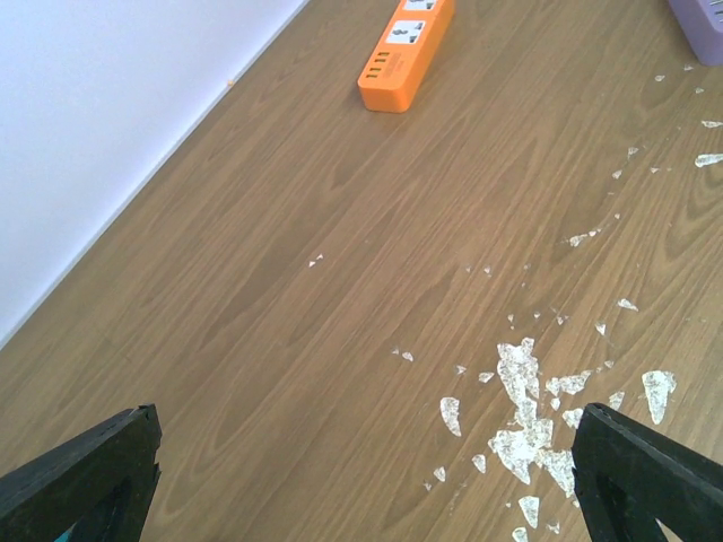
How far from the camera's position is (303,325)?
1.225 ft

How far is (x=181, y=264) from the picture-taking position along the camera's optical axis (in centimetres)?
44.6

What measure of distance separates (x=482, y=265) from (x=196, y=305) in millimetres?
263

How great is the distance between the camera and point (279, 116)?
1.633ft

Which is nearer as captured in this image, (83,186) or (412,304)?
(412,304)

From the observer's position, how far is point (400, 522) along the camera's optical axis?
0.288m

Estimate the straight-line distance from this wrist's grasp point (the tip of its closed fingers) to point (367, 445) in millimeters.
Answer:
237

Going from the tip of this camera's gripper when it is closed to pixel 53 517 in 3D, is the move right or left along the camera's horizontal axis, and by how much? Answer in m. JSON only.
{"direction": "left", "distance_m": 0.044}

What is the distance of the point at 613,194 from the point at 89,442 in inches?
14.64

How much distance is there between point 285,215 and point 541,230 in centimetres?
23.3

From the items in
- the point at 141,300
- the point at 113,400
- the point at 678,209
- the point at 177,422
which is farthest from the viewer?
the point at 141,300

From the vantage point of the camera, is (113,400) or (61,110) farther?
(61,110)

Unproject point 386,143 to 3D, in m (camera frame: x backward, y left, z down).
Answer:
(-0.432, -0.026, -0.129)

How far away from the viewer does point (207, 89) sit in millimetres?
556

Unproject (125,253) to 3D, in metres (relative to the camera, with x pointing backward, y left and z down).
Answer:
(-0.479, 0.254, -0.024)

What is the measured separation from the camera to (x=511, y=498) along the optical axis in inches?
10.85

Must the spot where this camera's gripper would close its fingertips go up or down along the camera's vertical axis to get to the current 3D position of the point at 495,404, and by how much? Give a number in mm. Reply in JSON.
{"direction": "down", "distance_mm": 54}

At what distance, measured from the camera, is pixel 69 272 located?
1.617 feet

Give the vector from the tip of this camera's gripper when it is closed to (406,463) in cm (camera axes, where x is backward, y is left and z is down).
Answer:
(-20.8, -3.1, 9.5)

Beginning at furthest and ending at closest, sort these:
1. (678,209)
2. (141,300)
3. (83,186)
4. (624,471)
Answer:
(83,186) > (141,300) > (678,209) > (624,471)

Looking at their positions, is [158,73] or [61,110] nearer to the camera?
[61,110]

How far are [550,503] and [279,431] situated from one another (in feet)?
0.633

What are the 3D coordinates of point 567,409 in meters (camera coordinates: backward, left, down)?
(-0.287, -0.136, 0.087)

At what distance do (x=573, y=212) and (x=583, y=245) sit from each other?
30mm

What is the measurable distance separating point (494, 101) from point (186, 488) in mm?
428

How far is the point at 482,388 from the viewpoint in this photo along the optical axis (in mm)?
309

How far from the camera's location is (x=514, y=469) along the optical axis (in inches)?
11.10
